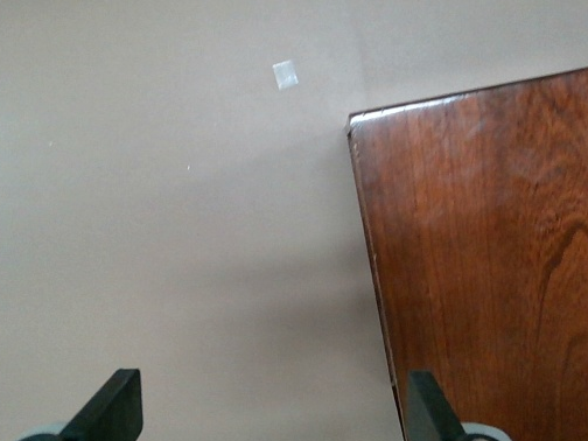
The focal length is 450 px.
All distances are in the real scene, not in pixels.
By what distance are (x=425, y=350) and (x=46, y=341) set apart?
20.33 inches

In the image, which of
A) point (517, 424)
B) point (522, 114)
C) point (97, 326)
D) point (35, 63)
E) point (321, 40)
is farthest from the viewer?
point (97, 326)

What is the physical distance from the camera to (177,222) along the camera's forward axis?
580 mm

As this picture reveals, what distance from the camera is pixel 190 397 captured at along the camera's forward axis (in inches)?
24.22

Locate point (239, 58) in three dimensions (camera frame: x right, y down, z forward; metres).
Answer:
(-0.065, -0.195, 0.542)

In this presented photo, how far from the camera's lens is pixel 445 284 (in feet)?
1.16

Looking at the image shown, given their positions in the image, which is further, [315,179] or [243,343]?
[243,343]

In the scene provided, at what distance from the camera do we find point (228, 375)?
0.60 metres

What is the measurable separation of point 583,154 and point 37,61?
604mm

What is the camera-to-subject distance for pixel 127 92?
560 mm

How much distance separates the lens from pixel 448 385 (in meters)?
0.36

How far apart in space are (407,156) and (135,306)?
42.5 centimetres

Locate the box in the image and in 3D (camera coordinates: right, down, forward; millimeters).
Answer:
(533, 275), at (186, 43, 346)

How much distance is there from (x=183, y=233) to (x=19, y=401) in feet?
1.12

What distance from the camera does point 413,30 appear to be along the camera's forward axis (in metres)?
0.52

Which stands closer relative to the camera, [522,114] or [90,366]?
[522,114]

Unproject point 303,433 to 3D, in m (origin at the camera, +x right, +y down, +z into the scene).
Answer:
(0.014, 0.285, 0.609)

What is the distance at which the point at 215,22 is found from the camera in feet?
1.76
